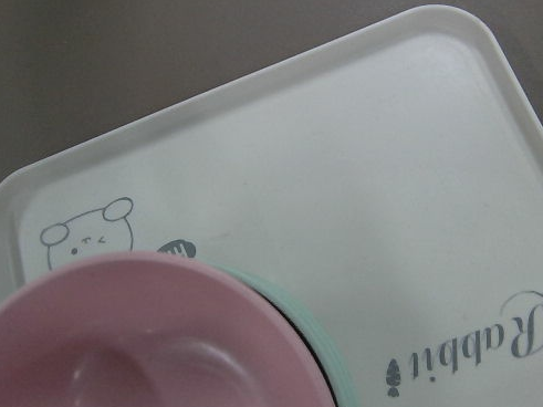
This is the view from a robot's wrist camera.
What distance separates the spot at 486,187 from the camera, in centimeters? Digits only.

25.5

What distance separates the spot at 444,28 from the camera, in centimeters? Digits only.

27.4

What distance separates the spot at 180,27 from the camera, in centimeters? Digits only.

32.1

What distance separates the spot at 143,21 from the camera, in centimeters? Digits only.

32.8

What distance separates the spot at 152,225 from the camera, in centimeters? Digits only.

29.4

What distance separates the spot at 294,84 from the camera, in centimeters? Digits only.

29.2

